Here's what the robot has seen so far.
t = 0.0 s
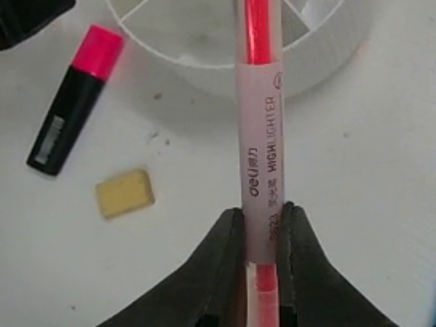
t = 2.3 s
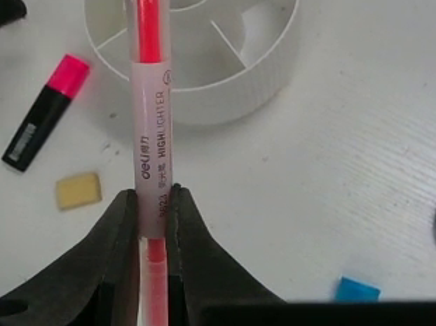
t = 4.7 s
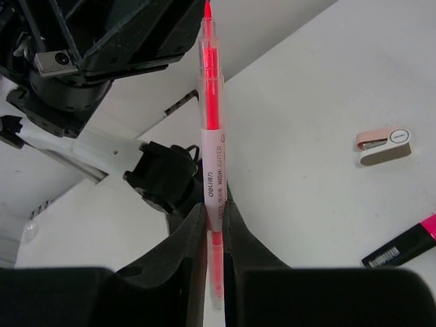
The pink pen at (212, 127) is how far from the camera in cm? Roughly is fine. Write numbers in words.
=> twelve centimetres
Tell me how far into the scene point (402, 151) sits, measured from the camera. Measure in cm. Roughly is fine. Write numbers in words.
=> thirty-eight centimetres
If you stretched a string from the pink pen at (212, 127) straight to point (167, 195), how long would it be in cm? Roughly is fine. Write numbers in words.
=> thirty-one centimetres
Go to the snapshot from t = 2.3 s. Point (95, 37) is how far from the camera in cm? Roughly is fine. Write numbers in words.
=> thirty-seven centimetres
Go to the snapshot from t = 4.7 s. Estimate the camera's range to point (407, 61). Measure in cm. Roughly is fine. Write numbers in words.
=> forty-five centimetres
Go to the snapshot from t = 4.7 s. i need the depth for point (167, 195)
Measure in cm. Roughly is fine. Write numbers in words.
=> forty-two centimetres
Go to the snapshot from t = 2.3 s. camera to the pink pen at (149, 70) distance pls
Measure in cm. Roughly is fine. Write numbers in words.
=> twelve centimetres
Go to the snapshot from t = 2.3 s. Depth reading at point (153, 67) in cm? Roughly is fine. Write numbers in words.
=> twelve centimetres
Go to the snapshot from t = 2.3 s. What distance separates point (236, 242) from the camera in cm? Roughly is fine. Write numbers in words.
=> forty-one centimetres
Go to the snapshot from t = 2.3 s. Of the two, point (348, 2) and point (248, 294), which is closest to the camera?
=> point (248, 294)
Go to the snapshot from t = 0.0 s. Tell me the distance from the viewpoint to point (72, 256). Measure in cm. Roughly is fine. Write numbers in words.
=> forty-two centimetres
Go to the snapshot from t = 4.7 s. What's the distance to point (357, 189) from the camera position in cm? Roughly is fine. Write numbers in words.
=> forty centimetres
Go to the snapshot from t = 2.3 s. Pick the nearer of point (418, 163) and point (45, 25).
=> point (418, 163)
